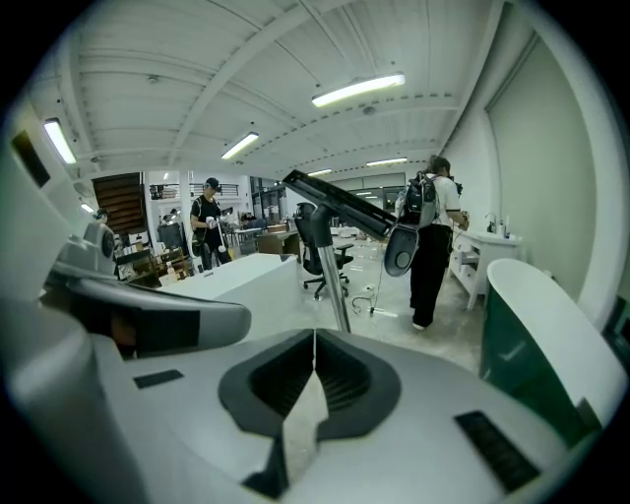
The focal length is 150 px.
When pixel (364, 188) and pixel (373, 283) are compared by camera distance, the farther is pixel (364, 188).
When pixel (322, 132) and pixel (269, 200) are compared by camera distance, the farther is pixel (269, 200).
When pixel (236, 214) and pixel (220, 161) are compared by camera distance, the farther is pixel (236, 214).
Taking depth into account, pixel (236, 214) and pixel (220, 161) are 1.88 m apart.
Relative to the camera, pixel (309, 168) sits at a depth of 4.82 m.
The vector from pixel (373, 283) to pixel (364, 188) has a length of 3.76 m.
